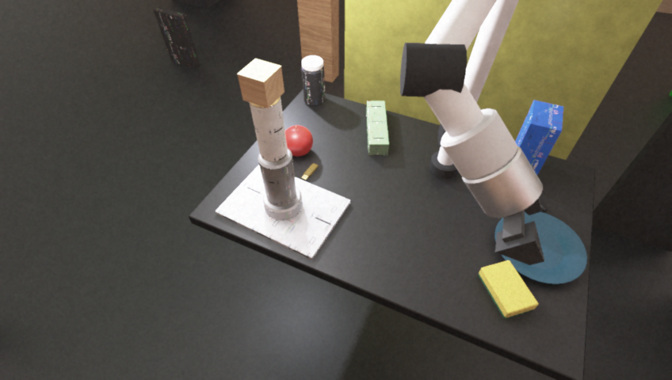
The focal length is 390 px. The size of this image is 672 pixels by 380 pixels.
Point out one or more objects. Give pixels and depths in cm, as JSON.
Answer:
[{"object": "box", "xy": [377, 128], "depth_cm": 100.8}, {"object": "book", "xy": [294, 229], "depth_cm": 83.7}, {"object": "can", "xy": [270, 131], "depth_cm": 68.8}, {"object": "block", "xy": [261, 82], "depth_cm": 60.7}]

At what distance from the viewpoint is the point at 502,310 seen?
28.04 inches

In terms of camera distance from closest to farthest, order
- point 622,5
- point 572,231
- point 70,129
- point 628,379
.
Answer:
1. point 572,231
2. point 622,5
3. point 628,379
4. point 70,129

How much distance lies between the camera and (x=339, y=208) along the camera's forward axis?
87.4 cm

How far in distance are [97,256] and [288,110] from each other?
4.226ft

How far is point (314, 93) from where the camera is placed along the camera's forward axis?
43.14 inches

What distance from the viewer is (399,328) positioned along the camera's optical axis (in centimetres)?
156.7

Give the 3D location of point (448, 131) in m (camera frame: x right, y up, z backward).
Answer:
(0.119, 0.062, -0.417)

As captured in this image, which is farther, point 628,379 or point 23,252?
point 23,252

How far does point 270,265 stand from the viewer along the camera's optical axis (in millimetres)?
1760

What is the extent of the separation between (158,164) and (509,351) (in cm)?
202.8

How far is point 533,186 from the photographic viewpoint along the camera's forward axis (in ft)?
1.348

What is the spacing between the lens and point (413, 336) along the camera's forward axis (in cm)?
154.6

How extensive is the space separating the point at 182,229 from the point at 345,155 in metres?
1.206

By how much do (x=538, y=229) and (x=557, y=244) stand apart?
0.153ft

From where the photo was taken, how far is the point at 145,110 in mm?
2508

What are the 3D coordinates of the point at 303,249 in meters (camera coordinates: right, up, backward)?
(-0.066, -0.122, -0.804)

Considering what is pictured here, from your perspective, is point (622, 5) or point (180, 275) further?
point (180, 275)
